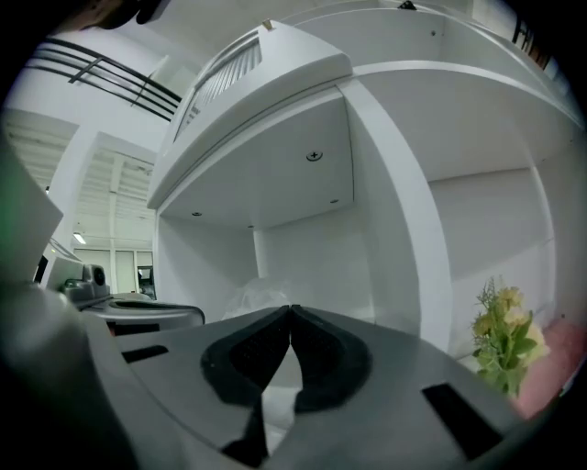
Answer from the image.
Q: What's farther from the viewpoint: point (264,228) or the shelf at (393,212)? Reply in plain English.
A: Point (264,228) sits farther back.
Q: What distance is point (245,328) from the camera at? Reply in plain English.
A: Approximately 6.7 cm.
Q: Which of point (186,205) and point (229,287) is at the front, depth-wise? Reply in plain English.
A: Point (186,205) sits closer.
Q: Could you estimate how far point (249,145) is from the camera? Reply in plain English.
A: Around 9.1 cm.
